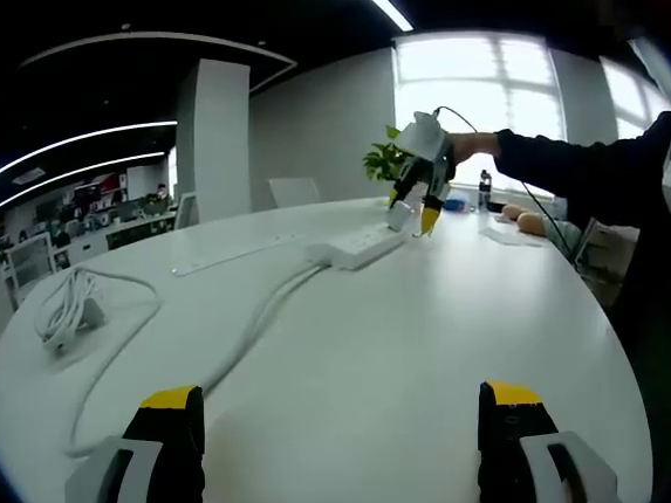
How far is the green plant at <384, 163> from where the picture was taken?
100.1cm.

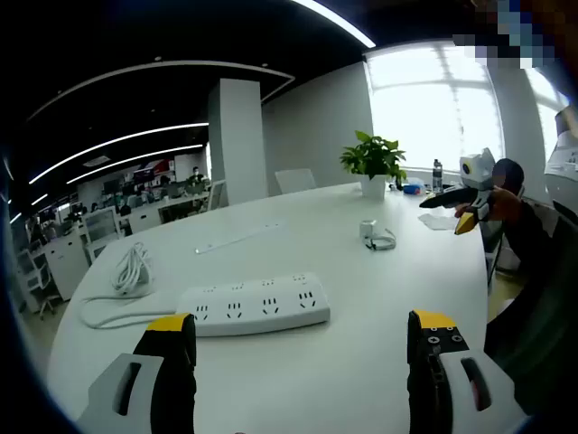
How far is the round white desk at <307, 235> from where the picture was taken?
50.3cm.

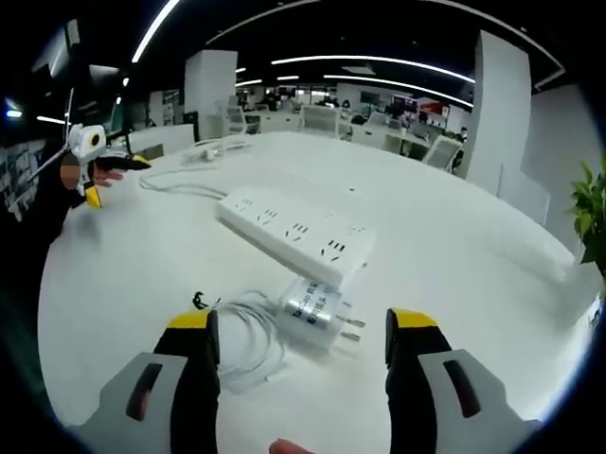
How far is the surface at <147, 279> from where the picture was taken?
17.1cm.

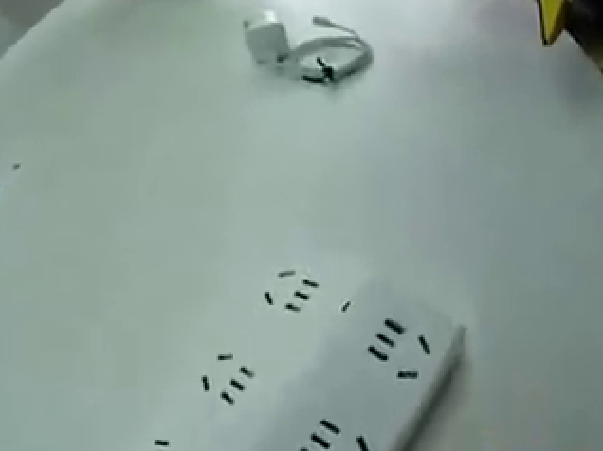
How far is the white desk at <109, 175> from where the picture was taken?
29.3cm.

